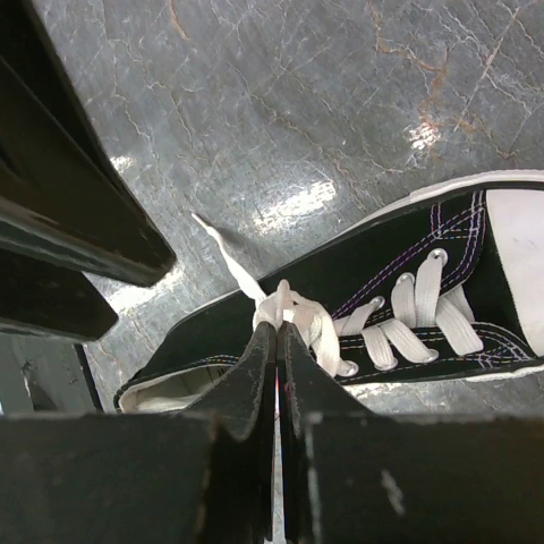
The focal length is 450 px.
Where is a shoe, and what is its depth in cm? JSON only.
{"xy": [492, 274], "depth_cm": 17.3}
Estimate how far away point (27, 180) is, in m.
0.088
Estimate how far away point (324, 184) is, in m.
0.251
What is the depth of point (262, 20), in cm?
26.1
